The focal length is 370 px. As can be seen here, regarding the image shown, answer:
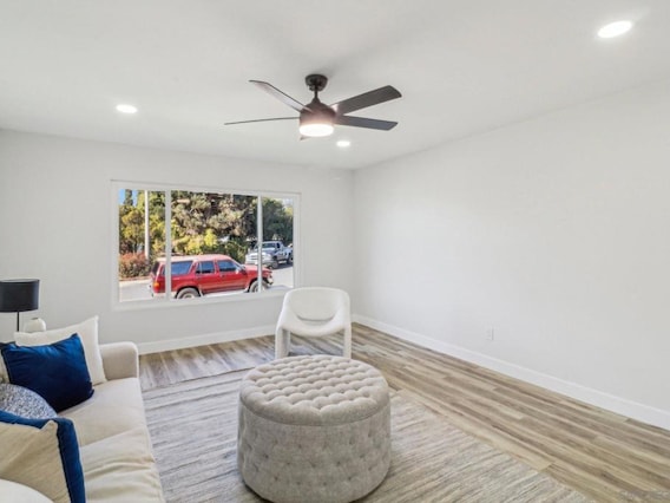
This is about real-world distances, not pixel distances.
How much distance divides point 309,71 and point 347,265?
3889mm

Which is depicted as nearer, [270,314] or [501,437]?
[501,437]

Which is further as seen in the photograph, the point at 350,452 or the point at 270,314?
the point at 270,314

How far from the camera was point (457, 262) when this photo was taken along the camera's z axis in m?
4.35

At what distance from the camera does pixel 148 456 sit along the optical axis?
1.55 metres

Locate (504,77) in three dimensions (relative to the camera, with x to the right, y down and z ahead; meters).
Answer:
(1.22, -1.25, 2.65)

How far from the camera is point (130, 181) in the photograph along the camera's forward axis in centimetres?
436

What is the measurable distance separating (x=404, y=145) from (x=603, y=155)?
2065 mm

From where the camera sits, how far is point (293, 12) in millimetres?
1884

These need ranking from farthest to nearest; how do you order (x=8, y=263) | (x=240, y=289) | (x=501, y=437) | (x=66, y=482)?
(x=240, y=289) > (x=8, y=263) > (x=501, y=437) > (x=66, y=482)

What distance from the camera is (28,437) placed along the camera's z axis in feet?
3.56

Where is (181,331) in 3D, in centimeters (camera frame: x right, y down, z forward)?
(-200, 103, 471)

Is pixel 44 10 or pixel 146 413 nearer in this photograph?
pixel 44 10

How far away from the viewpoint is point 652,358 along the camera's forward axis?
282cm

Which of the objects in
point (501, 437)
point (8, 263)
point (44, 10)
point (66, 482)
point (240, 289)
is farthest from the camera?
point (240, 289)

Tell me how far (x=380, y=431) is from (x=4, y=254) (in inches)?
163

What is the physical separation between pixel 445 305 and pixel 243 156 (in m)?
3.28

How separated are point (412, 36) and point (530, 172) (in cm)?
212

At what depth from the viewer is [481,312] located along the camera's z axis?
406 centimetres

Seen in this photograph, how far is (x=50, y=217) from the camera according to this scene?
394cm

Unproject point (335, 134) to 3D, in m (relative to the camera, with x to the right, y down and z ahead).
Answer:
(0.01, -1.28, 3.99)

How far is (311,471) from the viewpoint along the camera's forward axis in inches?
73.2

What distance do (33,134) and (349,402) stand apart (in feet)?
14.1
